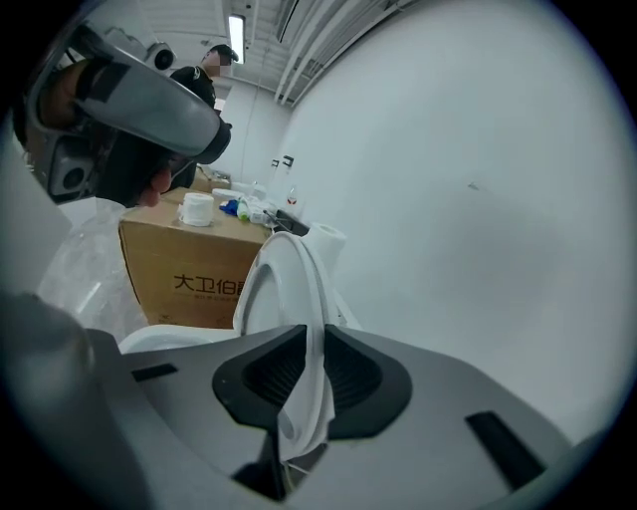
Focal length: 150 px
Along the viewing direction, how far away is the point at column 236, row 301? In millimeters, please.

605

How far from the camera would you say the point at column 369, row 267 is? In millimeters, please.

449

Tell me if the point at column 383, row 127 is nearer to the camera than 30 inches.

yep

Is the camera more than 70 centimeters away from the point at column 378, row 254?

nope

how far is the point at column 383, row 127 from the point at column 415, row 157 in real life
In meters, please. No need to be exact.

0.24

